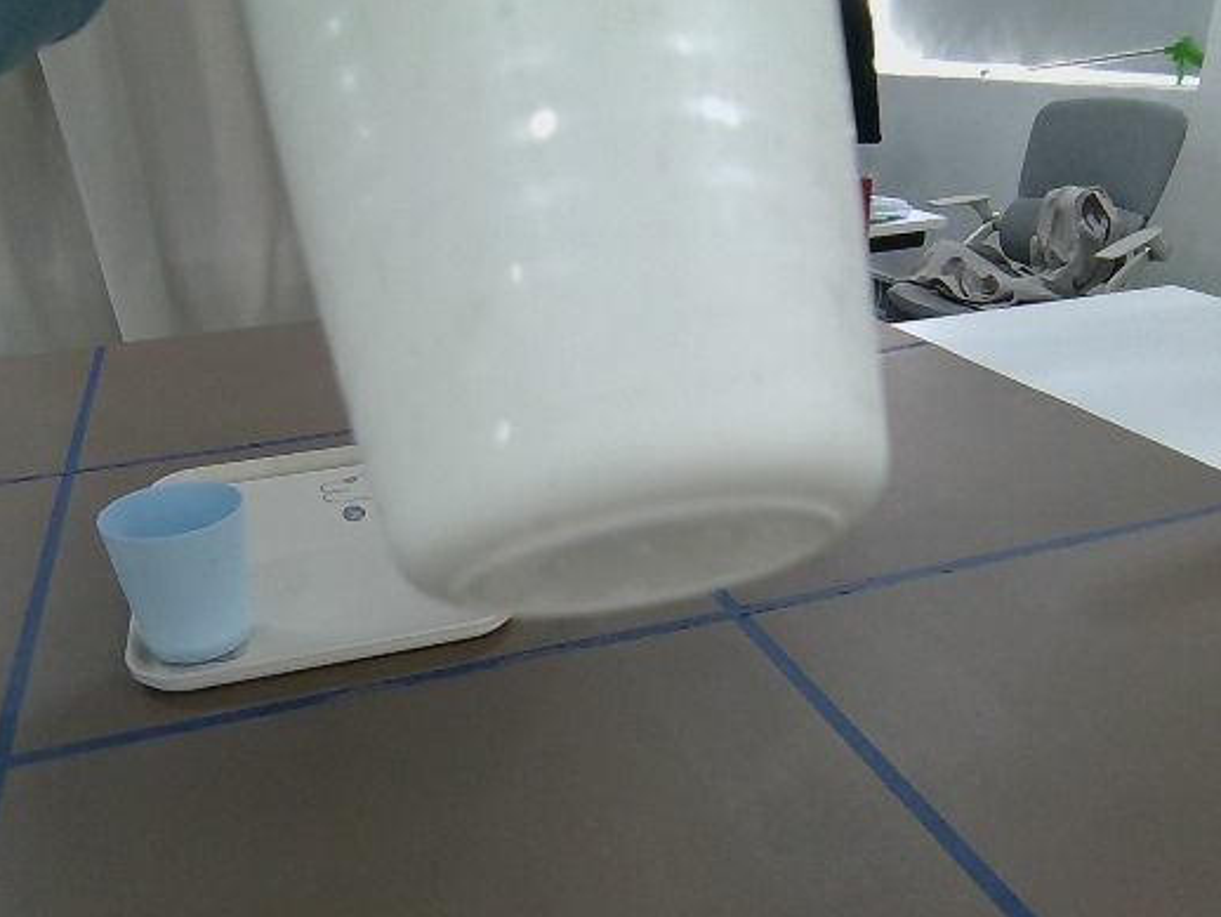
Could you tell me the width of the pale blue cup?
65 mm
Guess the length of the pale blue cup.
101 mm
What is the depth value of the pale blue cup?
561 mm
